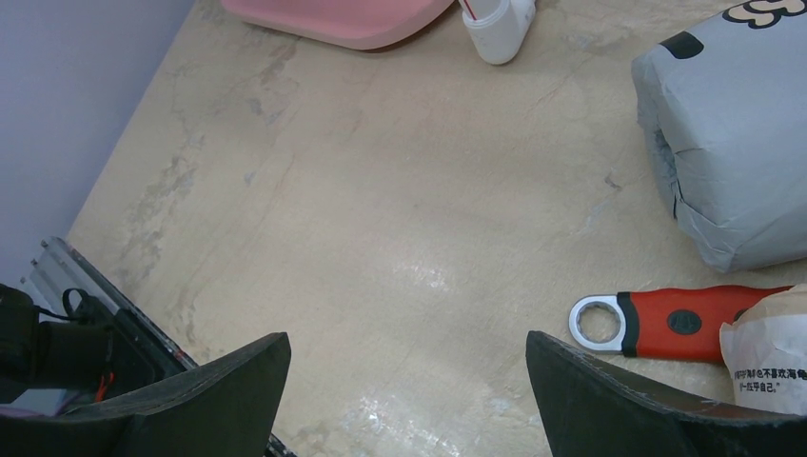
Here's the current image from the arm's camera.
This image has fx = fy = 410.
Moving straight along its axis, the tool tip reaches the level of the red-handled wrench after 3.8 cm.
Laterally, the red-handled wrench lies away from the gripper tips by 13.3 cm to the right.
